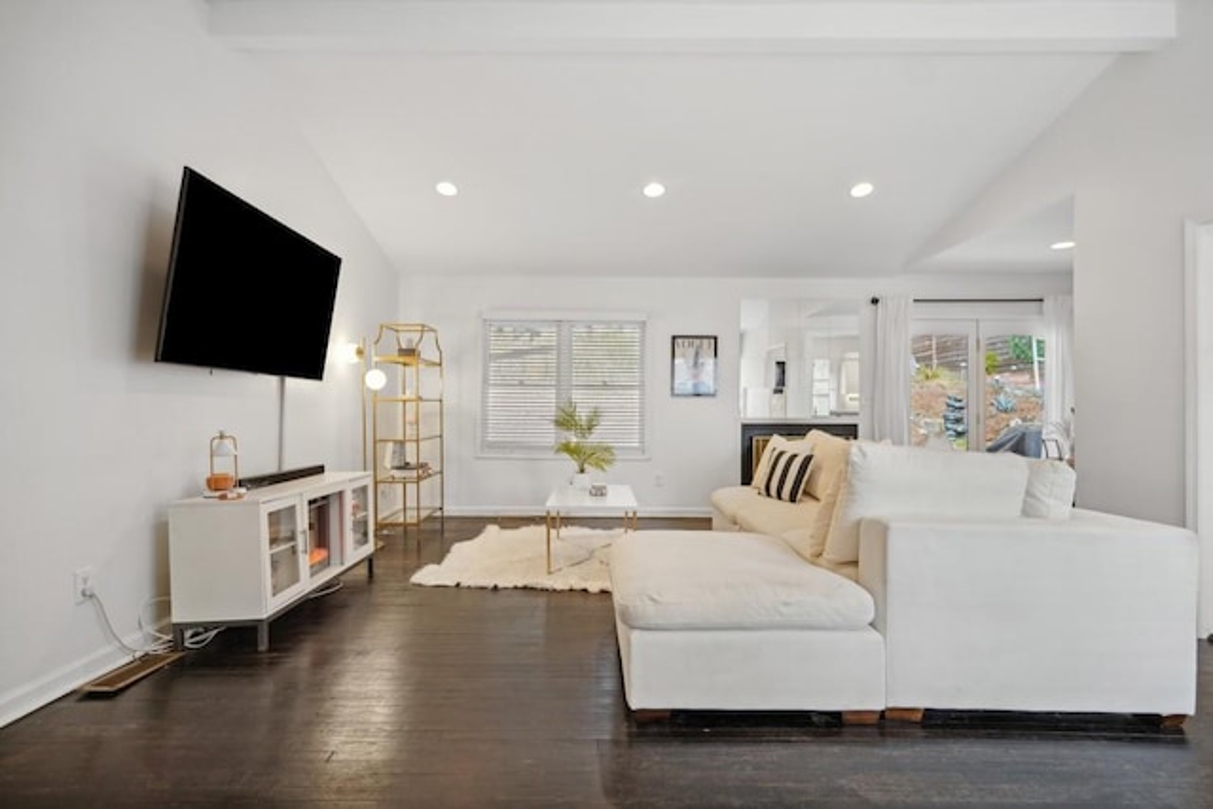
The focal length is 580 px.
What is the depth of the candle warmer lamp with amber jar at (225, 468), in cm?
287.4
